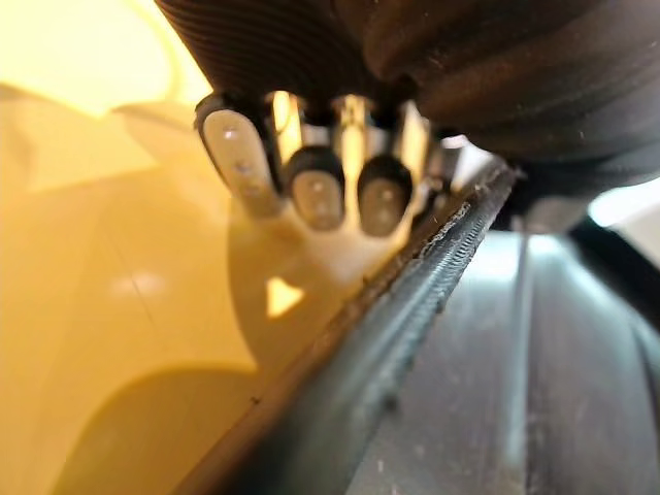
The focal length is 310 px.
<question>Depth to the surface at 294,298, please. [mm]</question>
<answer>112 mm</answer>
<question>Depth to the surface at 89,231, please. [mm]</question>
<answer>109 mm</answer>
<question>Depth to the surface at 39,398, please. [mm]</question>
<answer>82 mm</answer>
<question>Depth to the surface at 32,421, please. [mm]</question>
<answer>93 mm</answer>
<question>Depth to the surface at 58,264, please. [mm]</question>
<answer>94 mm</answer>
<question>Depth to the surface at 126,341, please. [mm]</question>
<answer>101 mm</answer>
